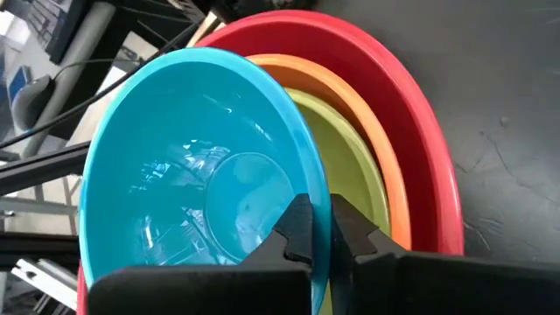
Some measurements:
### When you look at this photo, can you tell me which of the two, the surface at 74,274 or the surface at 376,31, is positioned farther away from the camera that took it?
The surface at 74,274

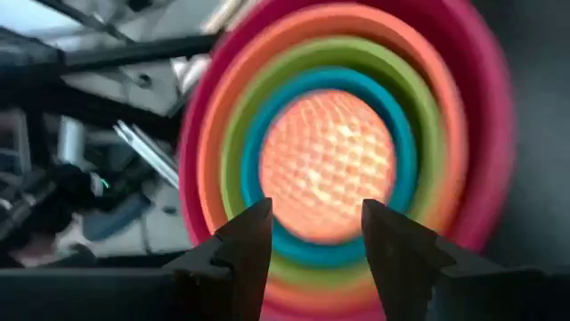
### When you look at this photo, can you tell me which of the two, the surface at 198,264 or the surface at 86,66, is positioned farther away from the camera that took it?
The surface at 86,66

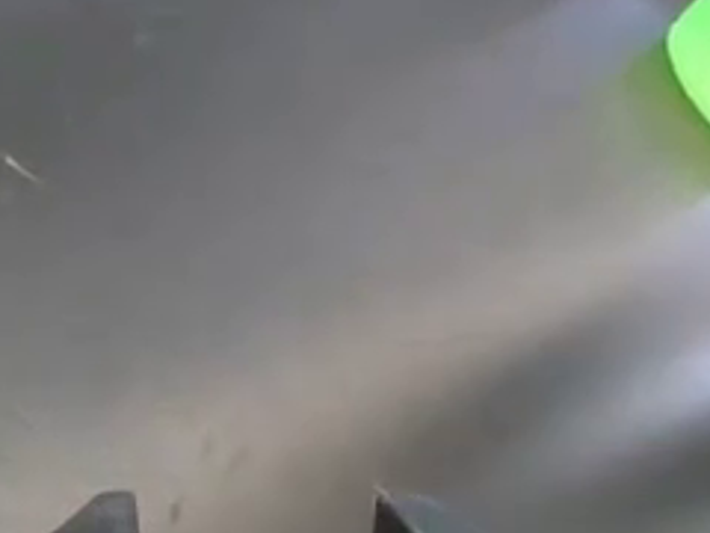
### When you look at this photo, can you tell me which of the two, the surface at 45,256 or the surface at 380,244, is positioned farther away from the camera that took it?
The surface at 380,244

